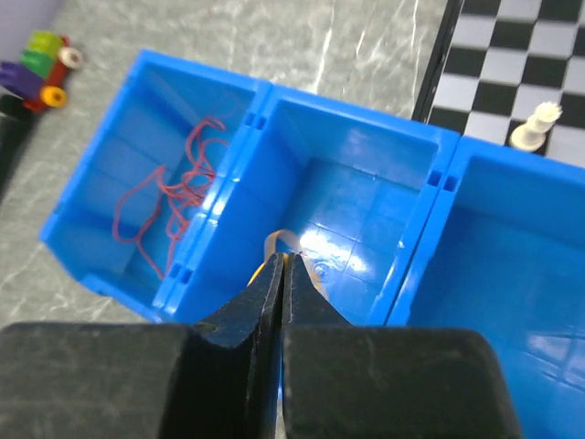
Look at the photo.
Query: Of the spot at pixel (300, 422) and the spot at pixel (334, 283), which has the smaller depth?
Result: The spot at pixel (300, 422).
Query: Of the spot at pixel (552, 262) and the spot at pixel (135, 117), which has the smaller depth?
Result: The spot at pixel (552, 262).
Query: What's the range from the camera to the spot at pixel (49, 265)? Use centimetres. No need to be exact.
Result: 45 centimetres.
